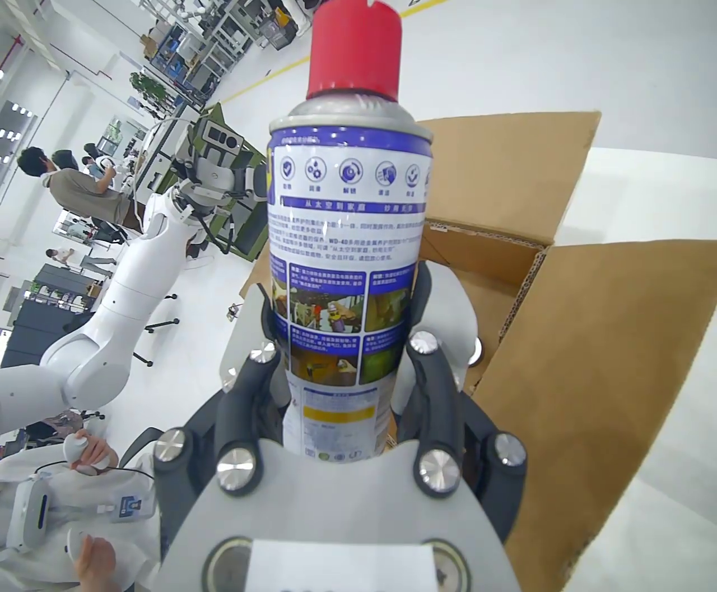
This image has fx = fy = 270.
Prompt: Tell me how far into the scene pixel column 267, row 72 sits, measured from the camera. In cm, please. No need to be exact. Return JSON.
Response: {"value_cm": 387}

Prompt: Is it the case that pixel column 210, row 198 lies farther from the camera than pixel column 77, row 440? Return JSON.
Response: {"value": false}

Prompt: How far apart, point to point, are pixel column 77, row 440 and pixel column 89, row 185, in cm? No need to be exact. Return JSON.
Response: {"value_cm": 212}

Prompt: What's the camera depth reading for pixel column 265, row 23, in cm? No need to be exact. Return JSON.
Response: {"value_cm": 380}

Prompt: How far away from the viewer does pixel column 174, row 229 sit, in cm? No need to be exact. Return JSON.
Response: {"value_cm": 42}

